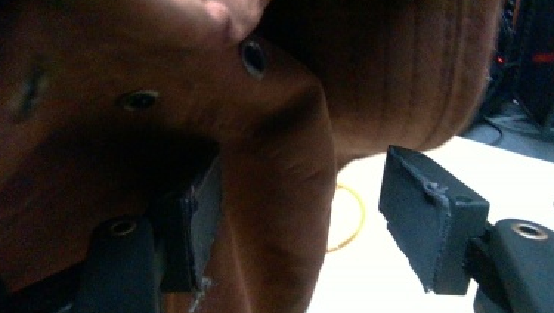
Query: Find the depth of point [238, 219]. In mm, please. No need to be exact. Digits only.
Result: 134
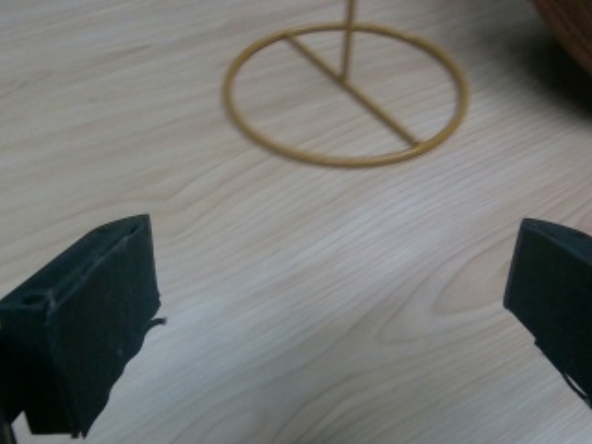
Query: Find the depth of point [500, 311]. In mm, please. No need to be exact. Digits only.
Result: 171
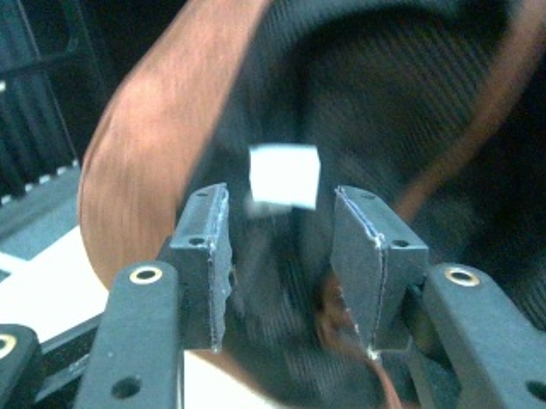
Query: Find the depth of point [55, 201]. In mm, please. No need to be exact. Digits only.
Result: 1959
